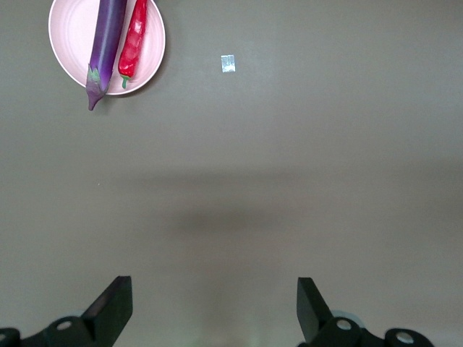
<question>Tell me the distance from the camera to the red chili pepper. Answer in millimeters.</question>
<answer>I'd estimate 489 millimetres.</answer>
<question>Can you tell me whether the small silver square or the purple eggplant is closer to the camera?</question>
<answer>That's the purple eggplant.</answer>
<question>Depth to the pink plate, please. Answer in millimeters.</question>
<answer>About 494 millimetres from the camera.</answer>
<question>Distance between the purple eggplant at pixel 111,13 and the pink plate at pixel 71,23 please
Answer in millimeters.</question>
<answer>Somewhere around 100 millimetres.</answer>
